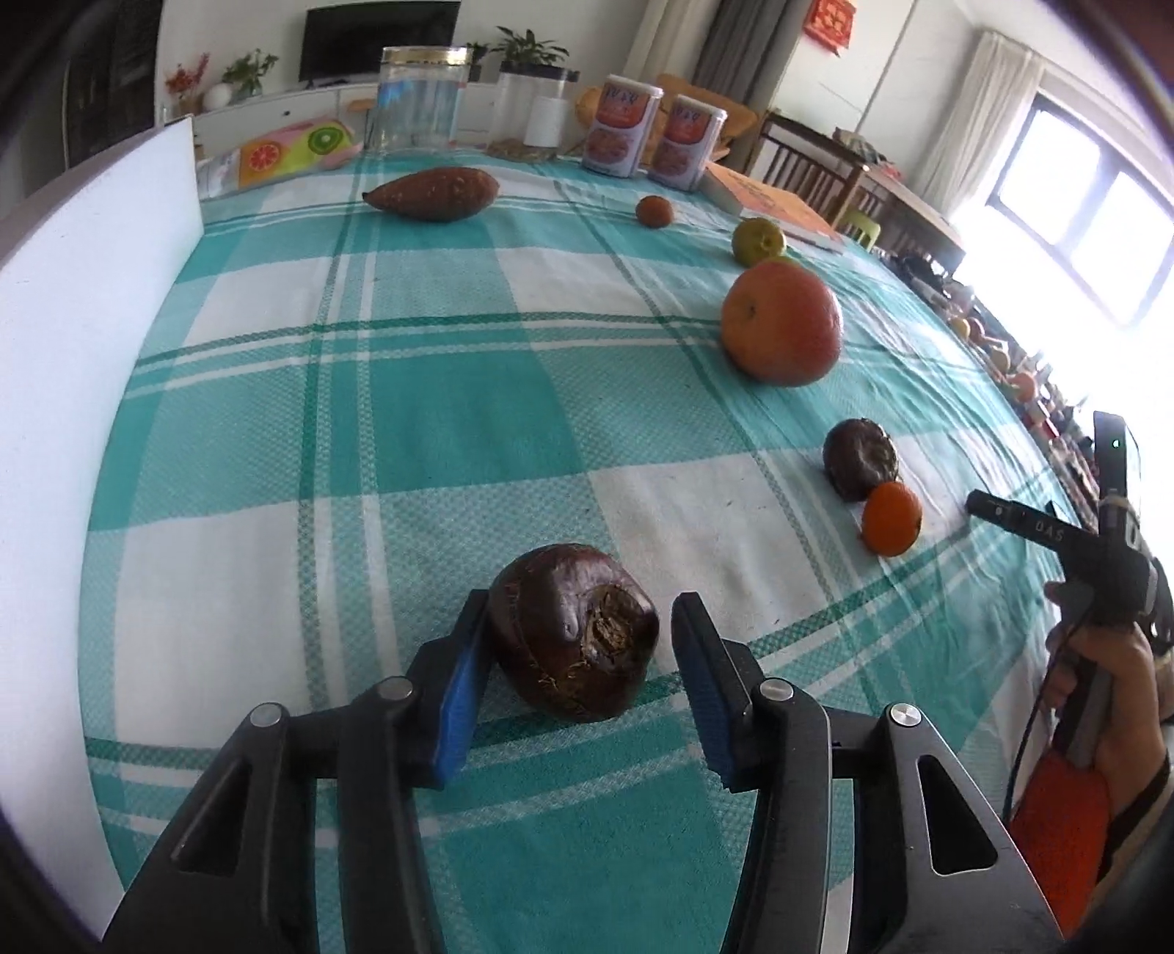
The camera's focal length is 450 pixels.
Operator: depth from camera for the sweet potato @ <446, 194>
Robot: 238 mm
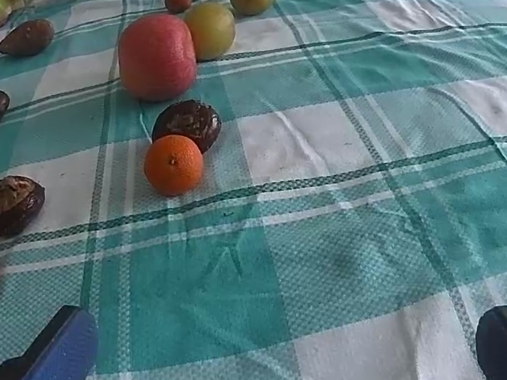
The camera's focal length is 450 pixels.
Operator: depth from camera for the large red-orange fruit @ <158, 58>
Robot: 305 mm
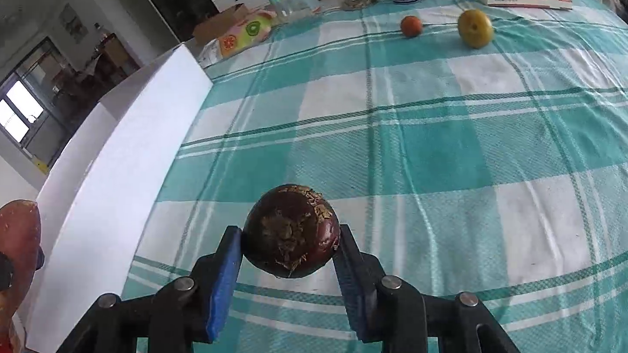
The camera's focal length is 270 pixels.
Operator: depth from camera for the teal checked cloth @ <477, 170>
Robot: 163 mm
